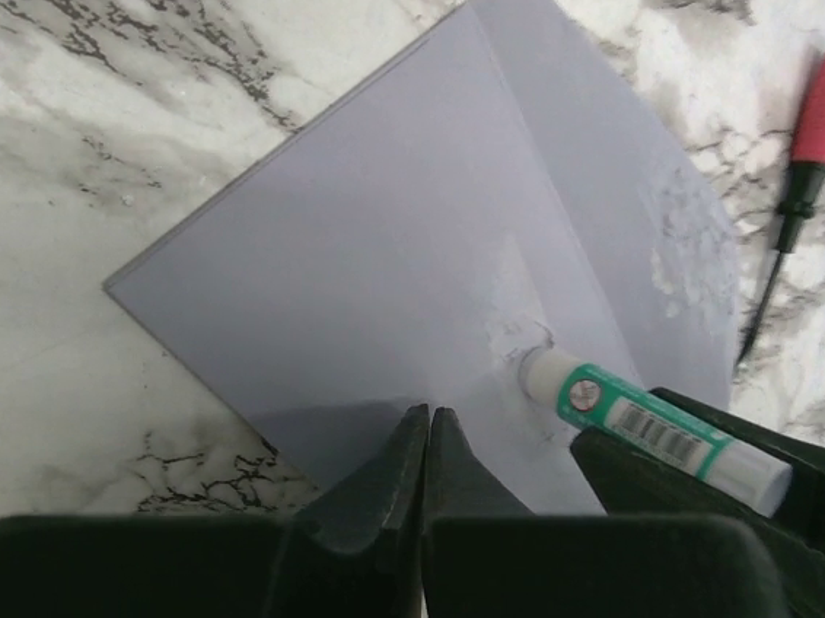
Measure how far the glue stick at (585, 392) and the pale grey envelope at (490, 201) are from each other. 61 mm
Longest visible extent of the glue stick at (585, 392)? 79 mm
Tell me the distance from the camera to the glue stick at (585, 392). 164 mm
